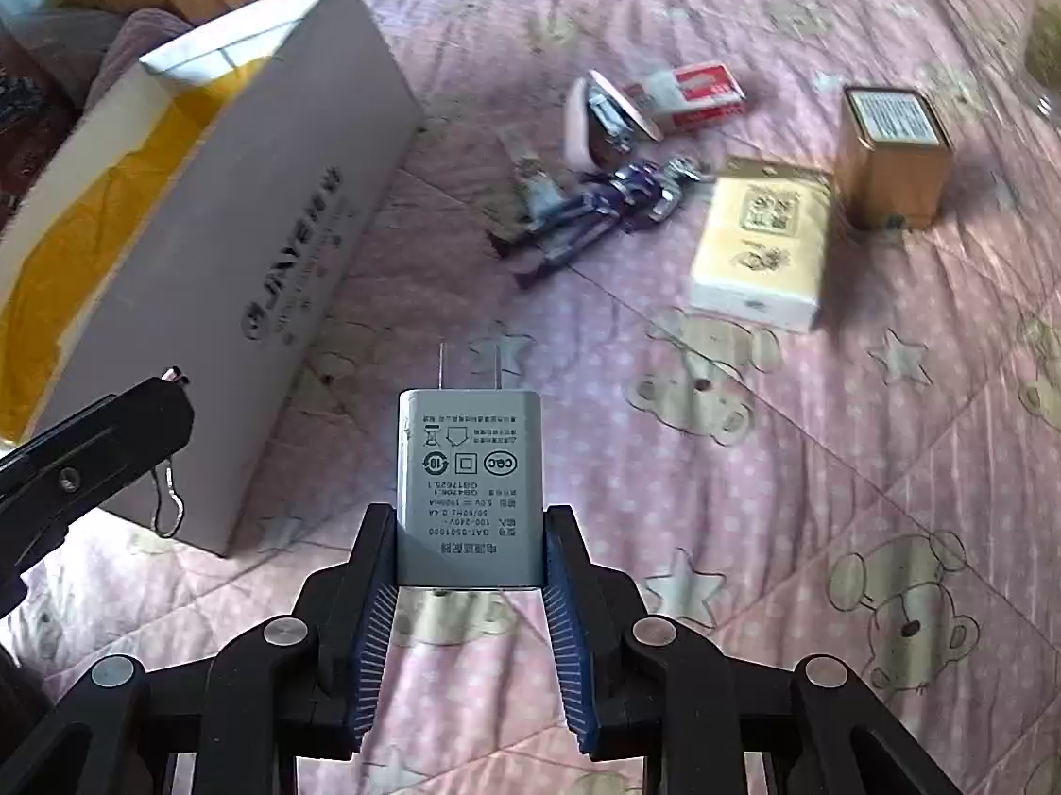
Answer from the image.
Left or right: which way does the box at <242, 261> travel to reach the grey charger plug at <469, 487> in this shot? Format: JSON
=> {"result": "right"}
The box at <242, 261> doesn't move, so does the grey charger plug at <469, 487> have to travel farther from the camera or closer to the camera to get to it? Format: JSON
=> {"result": "farther"}
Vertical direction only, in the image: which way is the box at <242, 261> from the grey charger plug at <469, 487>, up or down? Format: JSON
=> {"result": "up"}
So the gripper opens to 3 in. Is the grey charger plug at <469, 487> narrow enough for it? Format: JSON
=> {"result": true}
